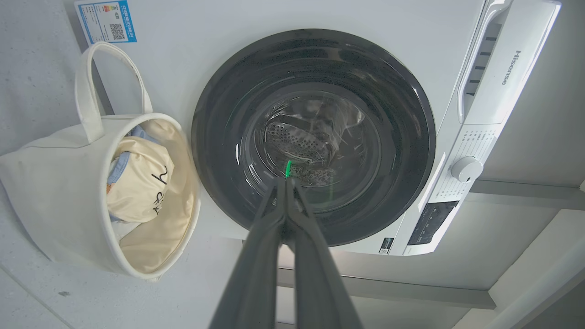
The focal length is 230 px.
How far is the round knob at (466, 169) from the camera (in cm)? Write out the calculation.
True size ≈ 5.7 cm
Opposite edges: (457, 180), (476, 158)
Size in pixels = √((476 − 457)² + (180 − 158)²) = 29 px
Distance = focal length × true size ÷ size in pixels = 230 × 5.7 ÷ 29 = 45.2 cm
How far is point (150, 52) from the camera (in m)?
0.409
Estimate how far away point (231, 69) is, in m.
0.379
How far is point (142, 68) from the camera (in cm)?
42.8
